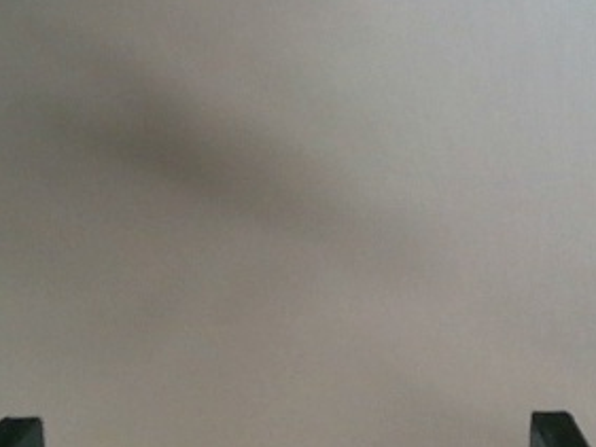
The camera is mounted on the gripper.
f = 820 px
[request] Give the depth of the point at [206, 187] relative to the camera. Measure in cm. Leave out the unit.
[reply] 29.6
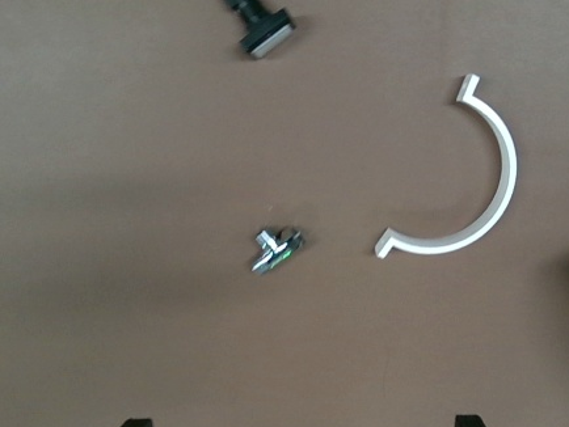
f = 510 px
[request] Give the depth of the point at [155, 284] relative to the camera. Measure in cm. Leave out the unit.
[reply] 54.7
